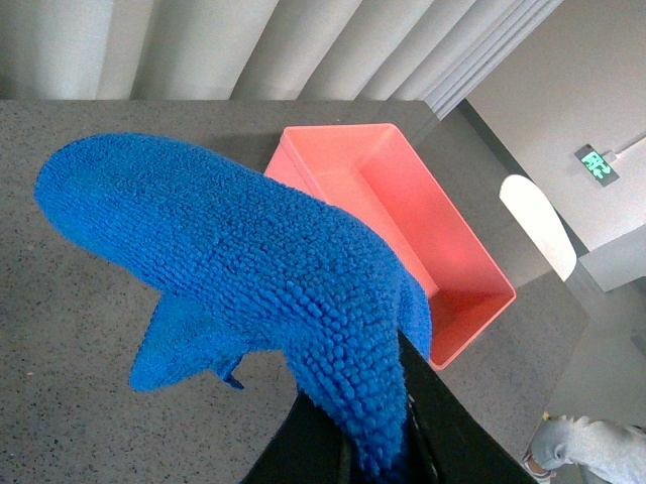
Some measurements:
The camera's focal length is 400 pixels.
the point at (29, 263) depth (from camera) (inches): 14
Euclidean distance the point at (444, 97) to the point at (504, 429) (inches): 32
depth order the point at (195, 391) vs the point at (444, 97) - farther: point at (444, 97)
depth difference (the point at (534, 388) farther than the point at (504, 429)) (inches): 4
